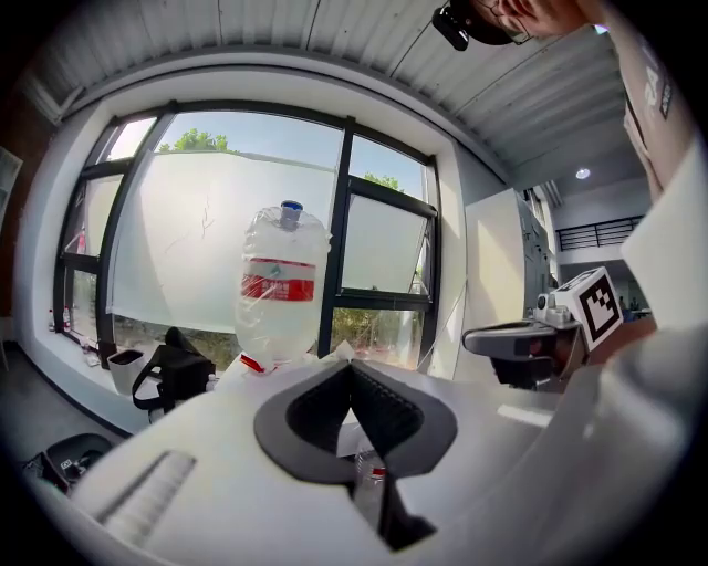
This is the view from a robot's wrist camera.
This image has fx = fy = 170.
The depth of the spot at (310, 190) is 1.09 m.
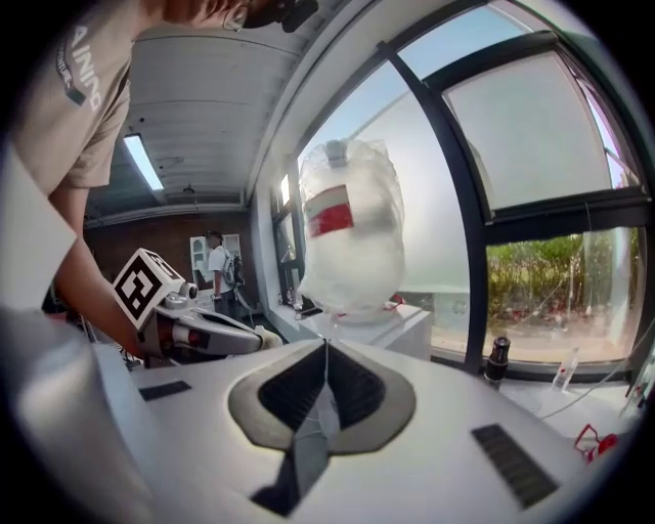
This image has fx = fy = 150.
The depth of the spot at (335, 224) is 0.33 m.
